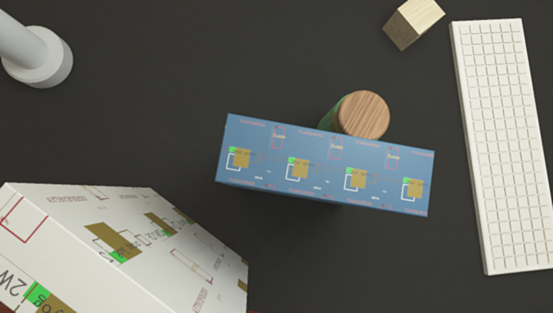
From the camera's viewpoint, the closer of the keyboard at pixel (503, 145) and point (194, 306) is point (194, 306).
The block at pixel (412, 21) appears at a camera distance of 20.6 in.
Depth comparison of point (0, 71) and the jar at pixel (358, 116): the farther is point (0, 71).
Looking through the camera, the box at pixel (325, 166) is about 11.1 in away.
